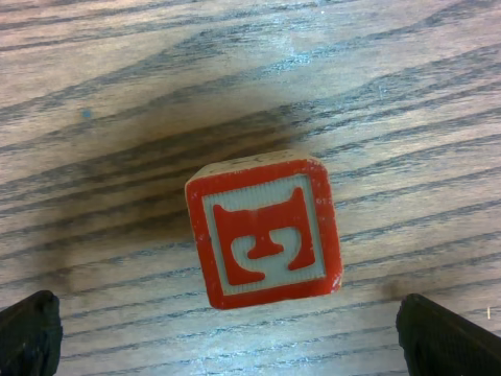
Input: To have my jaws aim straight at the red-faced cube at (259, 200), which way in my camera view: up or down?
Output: up
